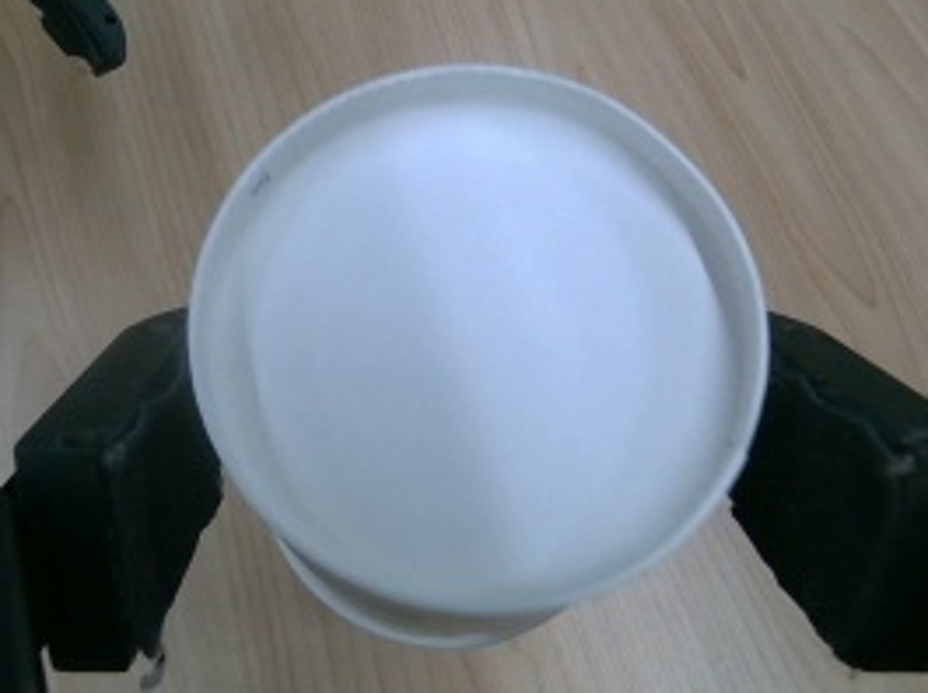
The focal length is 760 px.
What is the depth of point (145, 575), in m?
0.072
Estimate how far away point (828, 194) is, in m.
0.276
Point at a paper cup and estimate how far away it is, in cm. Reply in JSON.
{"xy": [481, 330], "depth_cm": 7.8}
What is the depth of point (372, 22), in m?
0.305
